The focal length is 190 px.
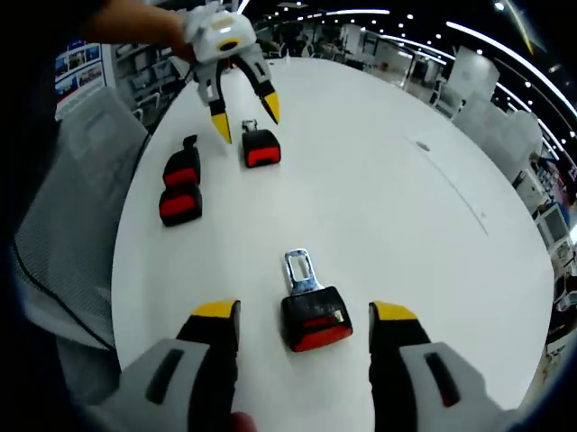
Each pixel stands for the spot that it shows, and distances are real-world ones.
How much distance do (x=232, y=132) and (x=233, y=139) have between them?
2.8 cm

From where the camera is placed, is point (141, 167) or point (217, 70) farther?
point (141, 167)

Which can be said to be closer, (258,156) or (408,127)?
(258,156)

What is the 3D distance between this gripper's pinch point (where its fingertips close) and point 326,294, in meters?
0.023

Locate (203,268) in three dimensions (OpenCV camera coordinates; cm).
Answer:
(-9.0, 4.7, 16.8)

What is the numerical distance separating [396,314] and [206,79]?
1.008ft

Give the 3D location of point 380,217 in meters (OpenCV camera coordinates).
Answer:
(0.107, -0.005, 0.222)

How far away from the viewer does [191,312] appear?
14.2 centimetres

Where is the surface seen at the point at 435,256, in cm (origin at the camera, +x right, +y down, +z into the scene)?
(18.0, 4.5, 19.4)

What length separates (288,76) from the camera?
0.641 m

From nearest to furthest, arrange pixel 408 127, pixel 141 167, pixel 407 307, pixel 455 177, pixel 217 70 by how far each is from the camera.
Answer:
pixel 407 307 → pixel 217 70 → pixel 141 167 → pixel 455 177 → pixel 408 127

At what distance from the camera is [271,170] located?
0.255m

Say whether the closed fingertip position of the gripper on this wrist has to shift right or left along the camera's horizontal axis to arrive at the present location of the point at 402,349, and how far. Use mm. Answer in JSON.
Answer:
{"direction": "right", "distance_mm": 39}

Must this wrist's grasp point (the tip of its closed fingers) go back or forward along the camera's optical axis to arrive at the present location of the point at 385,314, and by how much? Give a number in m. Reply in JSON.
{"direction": "back", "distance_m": 0.042}

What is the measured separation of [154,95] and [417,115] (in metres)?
2.444

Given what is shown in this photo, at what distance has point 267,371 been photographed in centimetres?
12.0

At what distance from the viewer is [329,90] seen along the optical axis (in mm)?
532

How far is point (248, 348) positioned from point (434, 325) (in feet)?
0.626

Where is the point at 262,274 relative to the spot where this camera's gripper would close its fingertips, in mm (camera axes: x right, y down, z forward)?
(-34, -12, 46)

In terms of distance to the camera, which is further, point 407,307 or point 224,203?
point 224,203

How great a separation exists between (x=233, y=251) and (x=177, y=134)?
1.025 ft

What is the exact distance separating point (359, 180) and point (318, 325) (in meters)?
0.205

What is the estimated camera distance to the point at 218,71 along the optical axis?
0.604ft

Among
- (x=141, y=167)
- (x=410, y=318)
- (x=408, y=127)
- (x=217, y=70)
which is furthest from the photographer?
(x=408, y=127)

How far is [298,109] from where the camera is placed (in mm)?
394

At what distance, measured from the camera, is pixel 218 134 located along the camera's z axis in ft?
1.016

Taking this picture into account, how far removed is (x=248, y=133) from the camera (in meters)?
0.263
